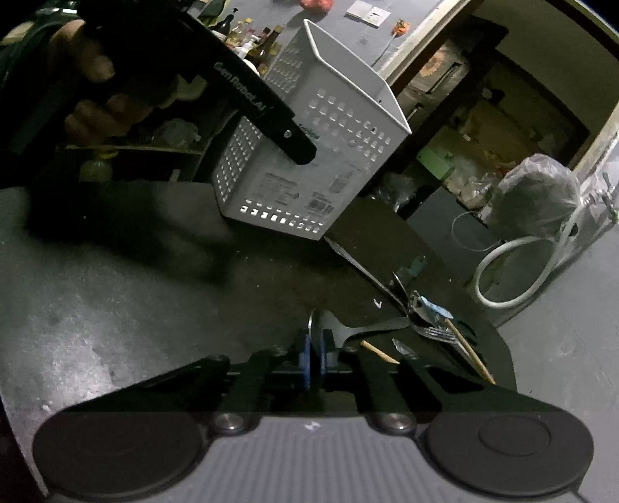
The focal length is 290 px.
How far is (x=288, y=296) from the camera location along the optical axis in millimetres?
205

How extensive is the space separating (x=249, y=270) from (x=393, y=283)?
0.653ft

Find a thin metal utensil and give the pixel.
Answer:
[312, 323]

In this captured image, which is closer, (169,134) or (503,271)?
(503,271)

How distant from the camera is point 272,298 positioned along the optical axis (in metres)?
0.19

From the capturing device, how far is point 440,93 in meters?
1.37

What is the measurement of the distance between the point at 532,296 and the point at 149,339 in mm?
879

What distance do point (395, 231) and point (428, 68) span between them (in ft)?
5.19

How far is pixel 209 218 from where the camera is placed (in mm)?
212

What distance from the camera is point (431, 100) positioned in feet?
4.62

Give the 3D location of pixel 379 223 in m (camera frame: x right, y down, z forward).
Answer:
(0.118, -0.083, 0.504)

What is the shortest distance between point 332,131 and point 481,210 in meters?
2.04

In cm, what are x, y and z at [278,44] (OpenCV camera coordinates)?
(-15.6, -99.7, 98.0)

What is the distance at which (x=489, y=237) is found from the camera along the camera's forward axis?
1.04m

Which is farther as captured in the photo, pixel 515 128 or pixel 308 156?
pixel 515 128

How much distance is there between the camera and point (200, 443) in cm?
4.1

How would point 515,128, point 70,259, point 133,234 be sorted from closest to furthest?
point 70,259 < point 133,234 < point 515,128

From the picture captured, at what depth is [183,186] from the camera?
0.22 m
